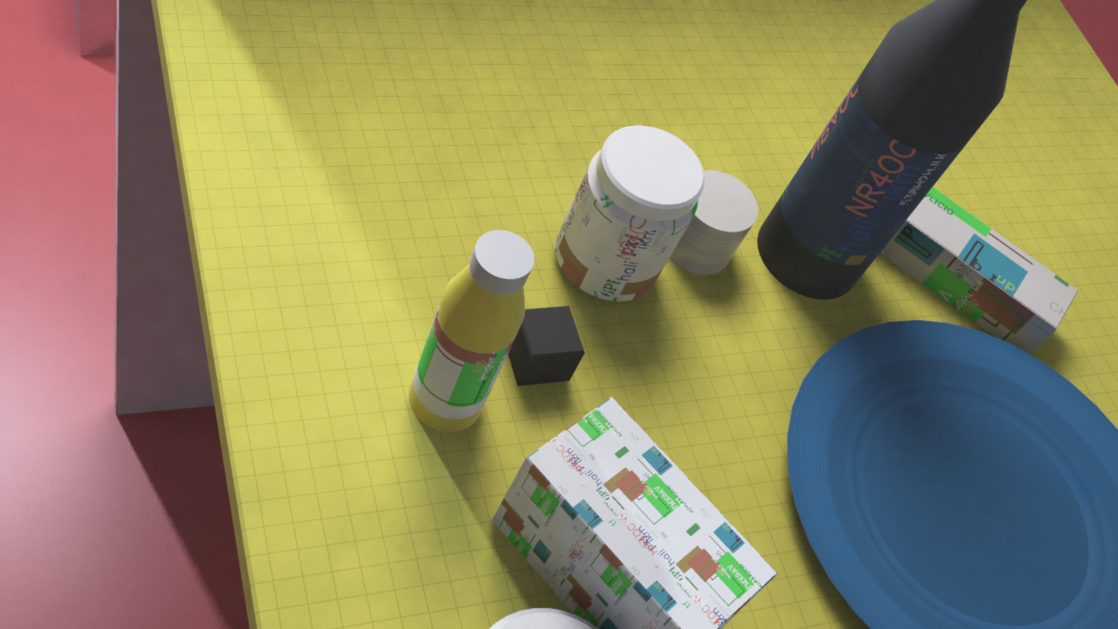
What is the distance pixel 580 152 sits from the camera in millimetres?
871

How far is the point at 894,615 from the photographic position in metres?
0.714

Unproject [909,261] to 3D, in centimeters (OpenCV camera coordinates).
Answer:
(24.7, -3.7, 88.7)

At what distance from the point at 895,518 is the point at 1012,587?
80mm

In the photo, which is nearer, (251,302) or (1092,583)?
(251,302)

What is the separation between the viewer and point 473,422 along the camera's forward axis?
2.365 feet

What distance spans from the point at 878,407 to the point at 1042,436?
0.120 meters

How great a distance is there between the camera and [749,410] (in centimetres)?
78.5

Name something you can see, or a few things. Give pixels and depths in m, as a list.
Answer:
- cylinder [716,225]: 0.802 m
- box [627,531]: 0.625 m

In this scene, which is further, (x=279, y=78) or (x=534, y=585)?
(x=279, y=78)

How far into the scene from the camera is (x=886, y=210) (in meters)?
0.780

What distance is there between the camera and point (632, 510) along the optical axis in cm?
63.3

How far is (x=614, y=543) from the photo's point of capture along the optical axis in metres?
0.619

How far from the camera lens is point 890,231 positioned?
805mm

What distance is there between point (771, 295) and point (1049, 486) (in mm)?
216

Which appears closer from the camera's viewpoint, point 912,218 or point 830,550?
point 830,550

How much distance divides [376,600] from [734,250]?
335 mm

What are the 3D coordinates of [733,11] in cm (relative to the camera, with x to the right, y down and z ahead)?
(14.0, -24.3, 101.1)
